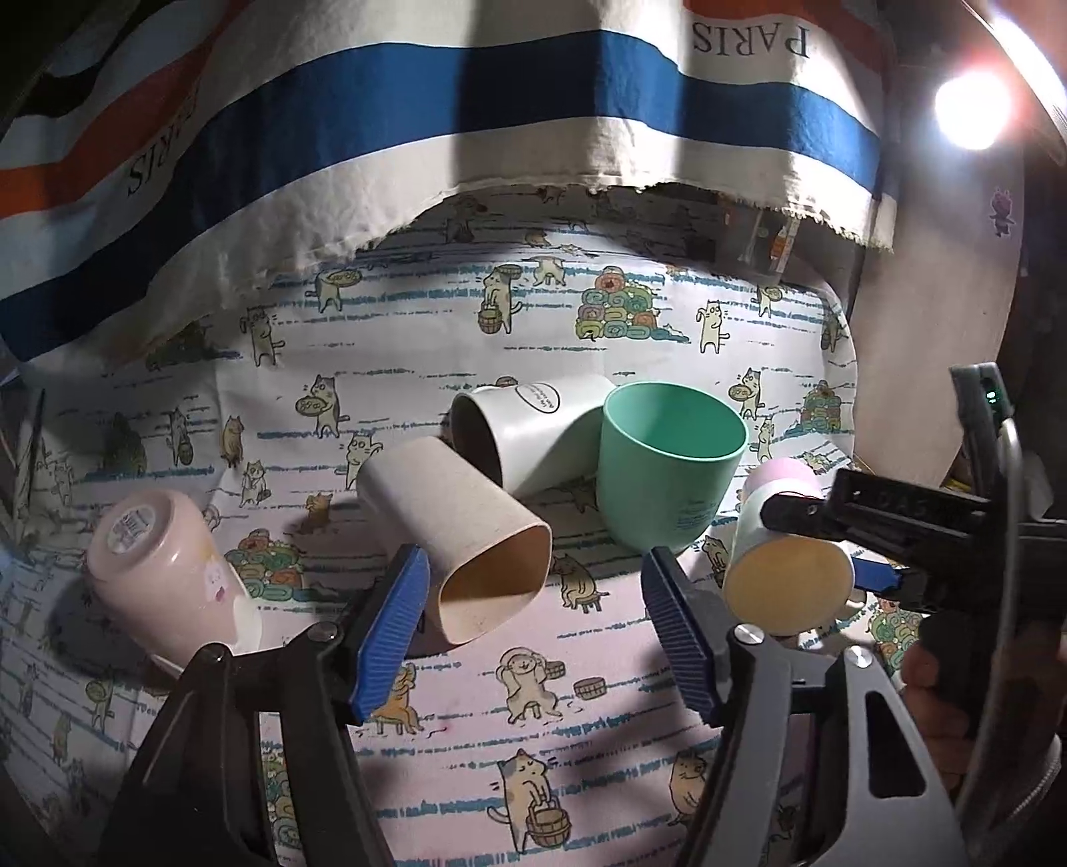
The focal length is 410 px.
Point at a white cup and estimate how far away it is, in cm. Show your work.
Position in the image: (531, 437)
Edges: (529, 383), (542, 489)
Apparent span = sqrt((542 - 529)^2 + (489 - 383)^2) = 107 px
Physical span ≈ 7.1 cm
Distance from the camera = focal length * physical span / apparent span = 410 * 7.1 / 107 = 27.2 cm
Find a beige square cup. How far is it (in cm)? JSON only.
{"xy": [487, 525], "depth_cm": 18.2}
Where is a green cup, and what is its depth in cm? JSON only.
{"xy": [683, 473], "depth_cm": 20.3}
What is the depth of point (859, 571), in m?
0.18
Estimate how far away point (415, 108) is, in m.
0.16
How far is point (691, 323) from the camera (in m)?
0.34
